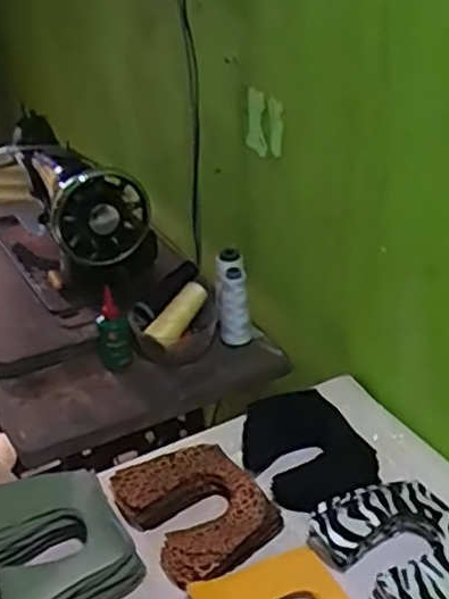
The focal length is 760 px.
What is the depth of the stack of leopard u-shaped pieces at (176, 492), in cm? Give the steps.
Edge pixels: (154, 457), (237, 566)
True size ≈ 14.7 cm
Size in the image = √((237 - 154)² + (566 - 457)²) = 137 px
Depth = focal length · true size / size in the image = 760 · 14.7 / 137 = 81.5 cm
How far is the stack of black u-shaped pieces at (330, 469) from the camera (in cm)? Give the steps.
Edge pixels: (241, 452), (376, 452)
True size ≈ 15.7 cm
Size in the image = 376 - 241 = 135 px
Depth = focal length · true size / size in the image = 760 · 15.7 / 135 = 88.4 cm
